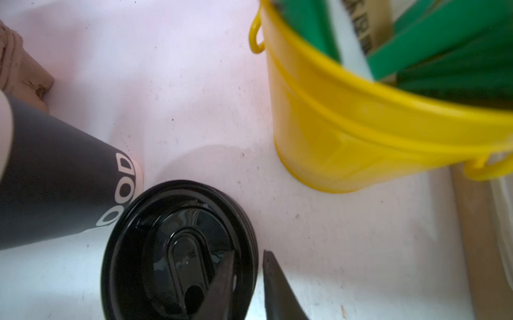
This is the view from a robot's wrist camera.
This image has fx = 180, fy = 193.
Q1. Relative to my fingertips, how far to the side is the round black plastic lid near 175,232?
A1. 51 mm to the left

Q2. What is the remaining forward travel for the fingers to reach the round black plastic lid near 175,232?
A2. 26 mm

